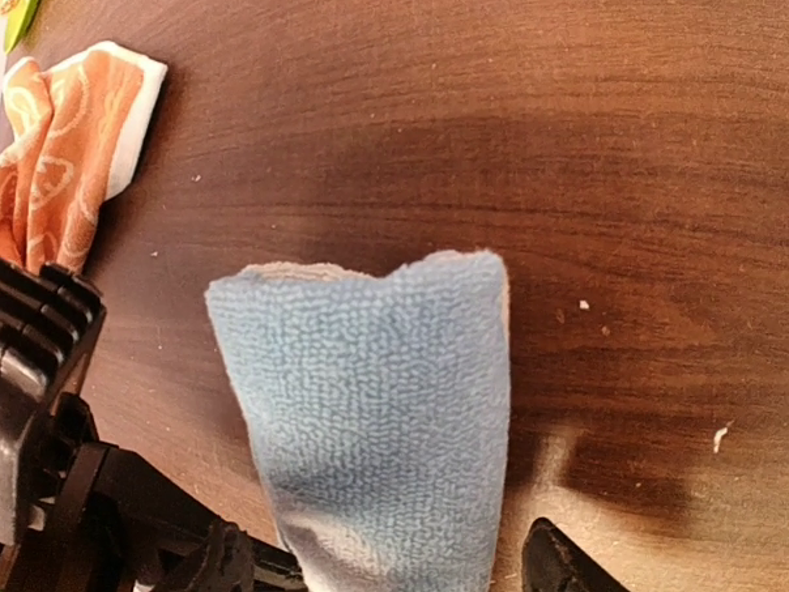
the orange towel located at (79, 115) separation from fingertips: 281 mm
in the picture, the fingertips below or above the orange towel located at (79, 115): below
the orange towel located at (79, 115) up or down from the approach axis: up
